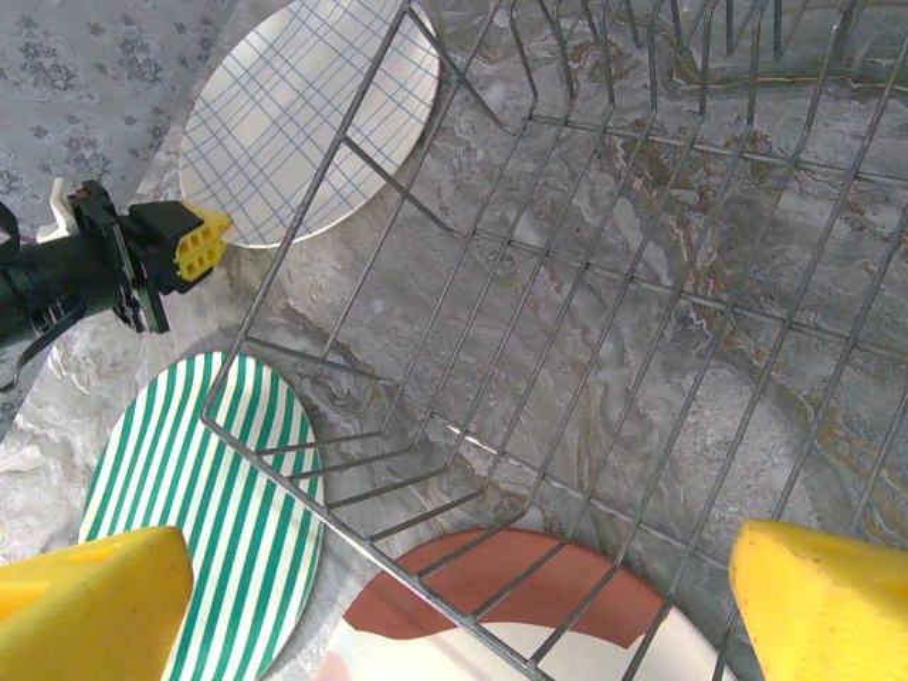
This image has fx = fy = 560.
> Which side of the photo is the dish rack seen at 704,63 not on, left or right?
left
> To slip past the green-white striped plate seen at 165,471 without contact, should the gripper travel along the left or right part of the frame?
right
